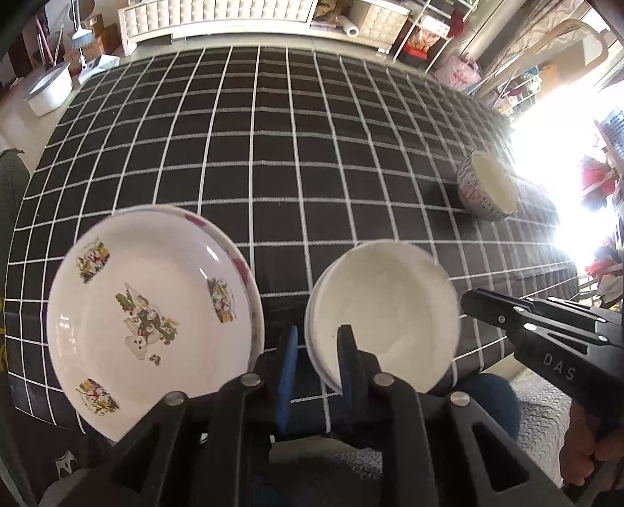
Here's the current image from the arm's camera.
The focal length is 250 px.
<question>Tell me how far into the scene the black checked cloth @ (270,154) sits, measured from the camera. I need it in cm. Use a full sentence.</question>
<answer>Measured from the camera, the black checked cloth @ (270,154) is 25.9 cm away.</answer>
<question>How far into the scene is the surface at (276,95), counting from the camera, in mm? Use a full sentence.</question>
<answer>Along the camera's viewing axis, the surface at (276,95) is 295 mm out.</answer>
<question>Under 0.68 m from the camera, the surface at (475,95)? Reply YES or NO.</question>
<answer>NO</answer>
